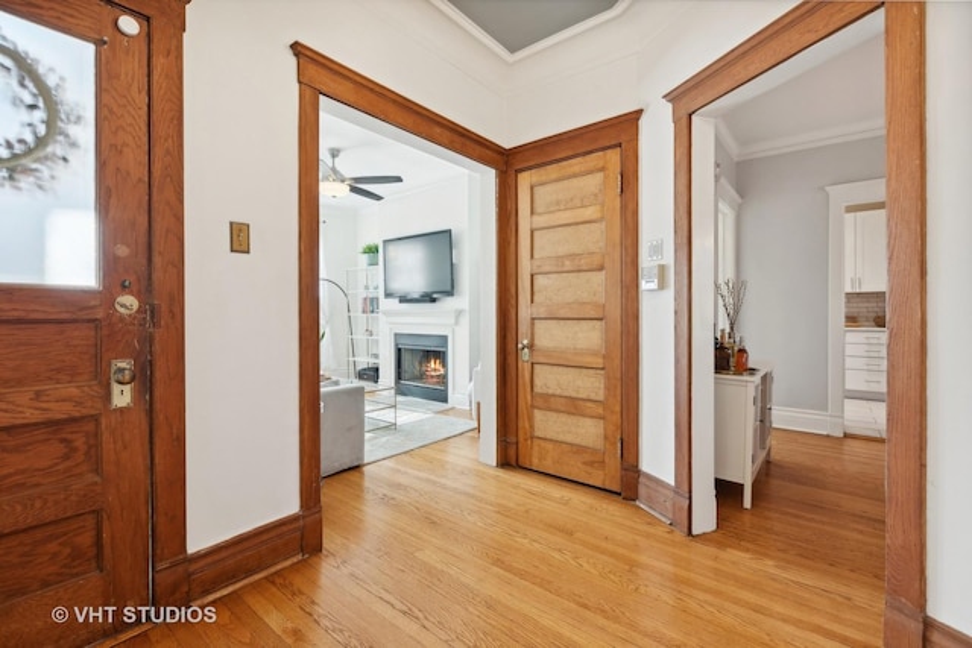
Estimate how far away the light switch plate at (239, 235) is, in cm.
181.1
